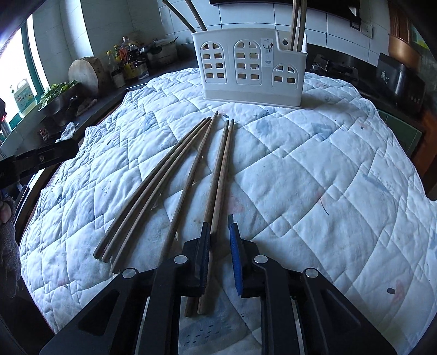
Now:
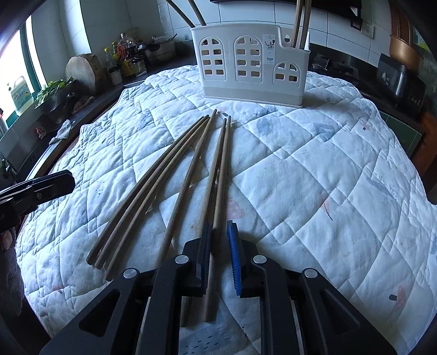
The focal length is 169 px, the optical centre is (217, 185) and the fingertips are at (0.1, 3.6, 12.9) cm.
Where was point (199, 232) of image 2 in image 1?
[200, 229]
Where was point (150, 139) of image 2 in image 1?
[154, 140]
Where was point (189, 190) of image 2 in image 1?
[192, 188]
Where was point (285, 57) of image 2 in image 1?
[283, 59]
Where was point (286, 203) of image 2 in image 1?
[283, 199]
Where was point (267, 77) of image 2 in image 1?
[266, 80]
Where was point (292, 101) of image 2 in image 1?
[290, 102]
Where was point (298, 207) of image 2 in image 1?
[295, 203]
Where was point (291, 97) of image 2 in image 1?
[290, 99]
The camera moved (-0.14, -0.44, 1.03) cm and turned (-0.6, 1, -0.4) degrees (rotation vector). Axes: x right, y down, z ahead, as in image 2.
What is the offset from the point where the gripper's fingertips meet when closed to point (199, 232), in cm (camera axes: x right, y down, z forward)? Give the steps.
Same point in image 1: (200, 229)
Lens distortion: small
Corrected for the turn = (200, 229) rotated by (0.6, -1, 0.4) degrees = (197, 227)
Disparity in y = 227 - 232 = -5 px, too small to triangulate
Depth by eye ~ 13.0 cm
Right of the camera = (x - centre x) * depth / focal length = (199 - 217) * 13.0 / 169 = -1.4 cm
Down from the camera = (y - centre y) * depth / focal length = (232 - 185) * 13.0 / 169 = 3.6 cm
Offset = (right, down, depth) - fingertips = (-1.4, 3.6, 13.0) - (0.1, 3.6, 12.9) = (-1.5, 0.0, 0.1) cm
Would closing now pinch that exact spot? yes
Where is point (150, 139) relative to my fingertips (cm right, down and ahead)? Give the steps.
Same point in image 1: (154, 140)
Lens distortion: small
Corrected for the turn = (154, 140) rotated by (0.6, -1, 0.4) degrees = (151, 137)
Disparity in y = 137 - 139 = -2 px, too small to triangulate
Depth by eye ~ 22.3 cm
Right of the camera ~ -9.7 cm
Down from the camera ~ -6.7 cm
Offset = (right, down, depth) - fingertips = (-9.7, -6.7, 22.3) - (0.1, 3.6, 12.9) = (-9.8, -10.3, 9.4) cm
Would closing now pinch that exact spot? no
